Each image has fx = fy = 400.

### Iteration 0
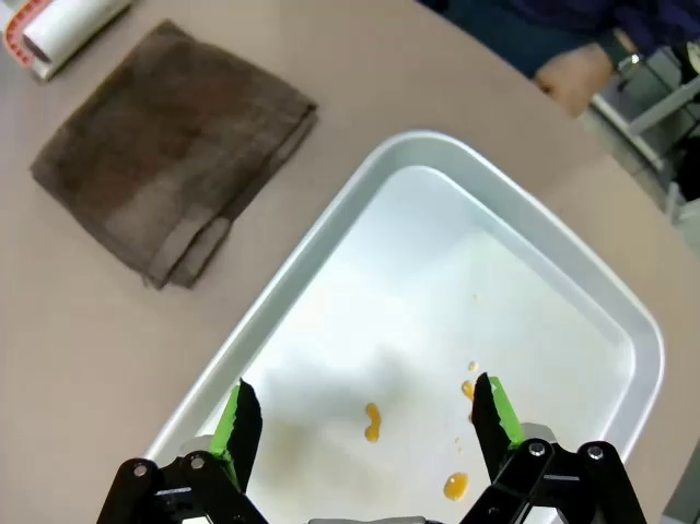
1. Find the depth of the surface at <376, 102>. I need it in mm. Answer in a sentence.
The depth is 283 millimetres.
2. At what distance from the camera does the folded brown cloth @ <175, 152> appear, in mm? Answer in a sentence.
It's roughly 245 millimetres from the lens.
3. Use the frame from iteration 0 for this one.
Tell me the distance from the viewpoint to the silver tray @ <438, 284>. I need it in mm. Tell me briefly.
About 262 millimetres from the camera.
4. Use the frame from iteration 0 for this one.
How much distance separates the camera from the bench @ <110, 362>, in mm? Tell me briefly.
226 millimetres from the camera.

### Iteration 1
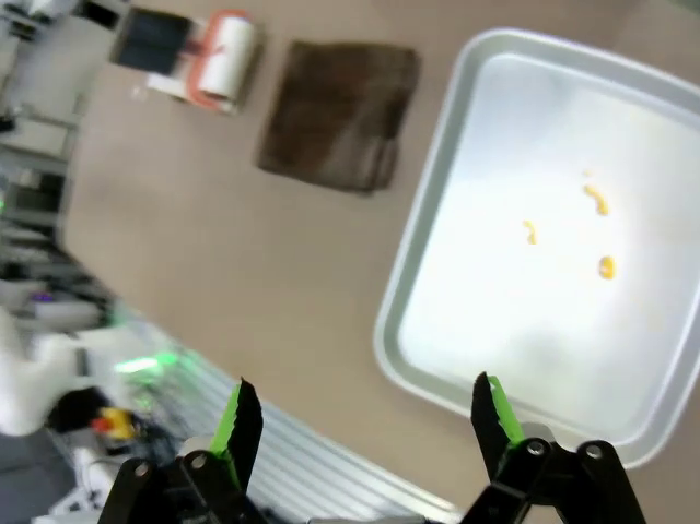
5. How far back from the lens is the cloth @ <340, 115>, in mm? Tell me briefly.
405 millimetres from the camera.
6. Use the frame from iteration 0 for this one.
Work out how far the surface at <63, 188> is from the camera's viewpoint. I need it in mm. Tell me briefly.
Looks like 228 millimetres.
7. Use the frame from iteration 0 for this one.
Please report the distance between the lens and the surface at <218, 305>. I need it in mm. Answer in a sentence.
The depth is 243 millimetres.

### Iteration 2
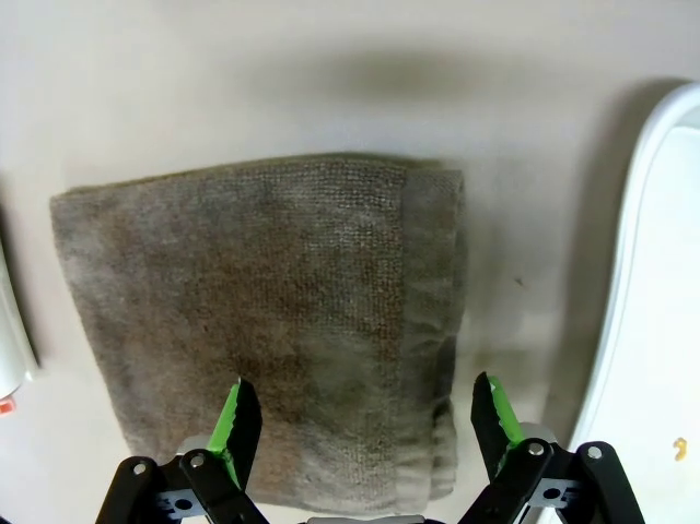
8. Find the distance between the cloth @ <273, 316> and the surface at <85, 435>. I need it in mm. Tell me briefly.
Just about 180 millimetres.
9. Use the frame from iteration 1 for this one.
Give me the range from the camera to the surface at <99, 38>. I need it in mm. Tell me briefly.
Close to 2259 millimetres.
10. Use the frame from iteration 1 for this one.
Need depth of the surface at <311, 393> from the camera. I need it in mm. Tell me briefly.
Depth: 434 millimetres.
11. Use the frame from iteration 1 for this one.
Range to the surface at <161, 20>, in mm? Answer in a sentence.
It's roughly 395 millimetres from the lens.
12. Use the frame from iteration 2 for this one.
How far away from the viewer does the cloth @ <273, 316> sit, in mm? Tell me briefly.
Somewhere near 141 millimetres.
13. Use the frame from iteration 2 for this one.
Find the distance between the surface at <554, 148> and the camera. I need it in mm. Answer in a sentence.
It's about 122 millimetres away.
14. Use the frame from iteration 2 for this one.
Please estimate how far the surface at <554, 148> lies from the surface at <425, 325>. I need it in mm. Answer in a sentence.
I'd say 76 millimetres.
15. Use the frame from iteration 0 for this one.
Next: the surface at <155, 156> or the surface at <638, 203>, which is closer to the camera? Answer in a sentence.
That's the surface at <155, 156>.
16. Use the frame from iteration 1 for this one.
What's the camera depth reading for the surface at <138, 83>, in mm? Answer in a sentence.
It's 594 millimetres away.
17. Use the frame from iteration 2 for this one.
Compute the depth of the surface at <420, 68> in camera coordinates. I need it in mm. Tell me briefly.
119 millimetres from the camera.
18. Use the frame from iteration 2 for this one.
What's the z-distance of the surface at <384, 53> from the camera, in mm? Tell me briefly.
About 119 millimetres.
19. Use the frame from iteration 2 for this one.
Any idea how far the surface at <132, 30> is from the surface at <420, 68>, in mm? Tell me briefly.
roughly 113 millimetres
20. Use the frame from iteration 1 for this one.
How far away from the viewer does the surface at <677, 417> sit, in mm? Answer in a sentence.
The camera is 248 millimetres from the surface at <677, 417>.
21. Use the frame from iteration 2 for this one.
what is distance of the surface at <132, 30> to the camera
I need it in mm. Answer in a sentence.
It's 121 millimetres away.
